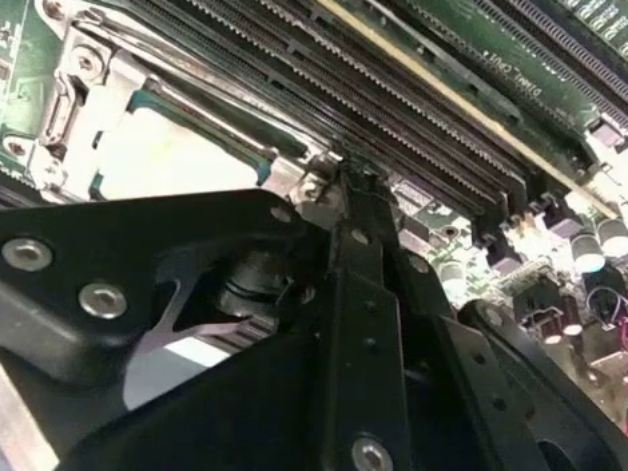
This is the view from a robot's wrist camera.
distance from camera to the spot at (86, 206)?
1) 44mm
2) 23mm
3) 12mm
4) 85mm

4

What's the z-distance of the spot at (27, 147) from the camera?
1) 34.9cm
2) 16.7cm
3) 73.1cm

2

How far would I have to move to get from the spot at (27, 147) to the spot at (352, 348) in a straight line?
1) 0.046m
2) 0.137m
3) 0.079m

2

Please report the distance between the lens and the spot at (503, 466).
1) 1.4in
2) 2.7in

2

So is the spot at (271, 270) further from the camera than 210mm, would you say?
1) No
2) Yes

1

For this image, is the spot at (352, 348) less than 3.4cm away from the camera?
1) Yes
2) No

2

